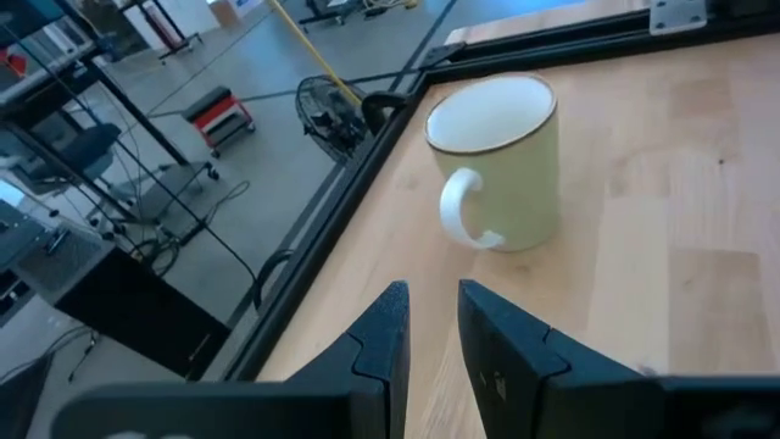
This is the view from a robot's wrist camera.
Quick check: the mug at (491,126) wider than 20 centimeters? No.
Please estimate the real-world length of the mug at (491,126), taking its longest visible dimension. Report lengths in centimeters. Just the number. 13.2
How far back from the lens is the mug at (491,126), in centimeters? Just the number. 26.8
